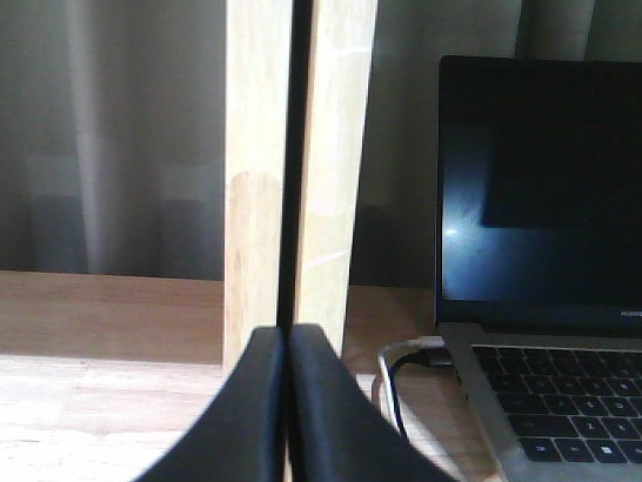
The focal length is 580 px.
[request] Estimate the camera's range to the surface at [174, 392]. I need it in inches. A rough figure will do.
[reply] 15
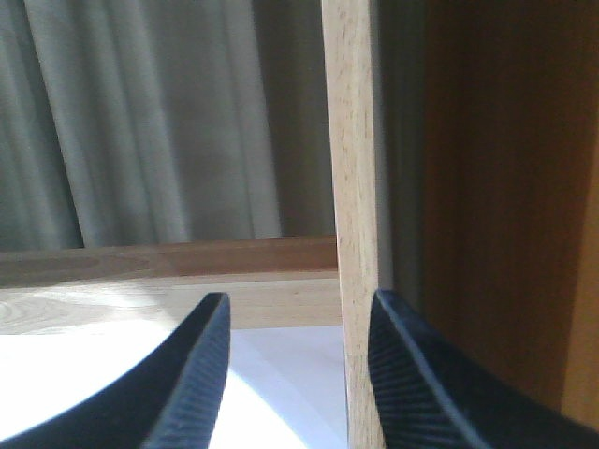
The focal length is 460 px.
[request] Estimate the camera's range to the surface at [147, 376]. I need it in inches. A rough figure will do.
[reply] 3
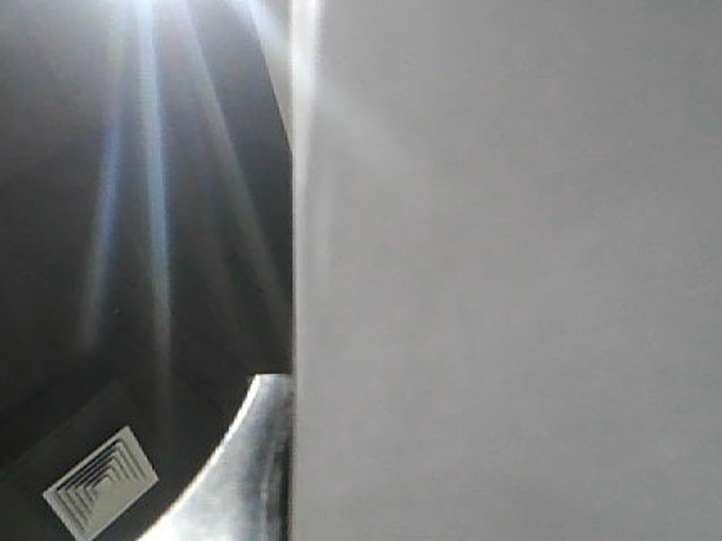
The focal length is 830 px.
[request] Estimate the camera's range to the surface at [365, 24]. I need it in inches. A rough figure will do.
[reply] 4
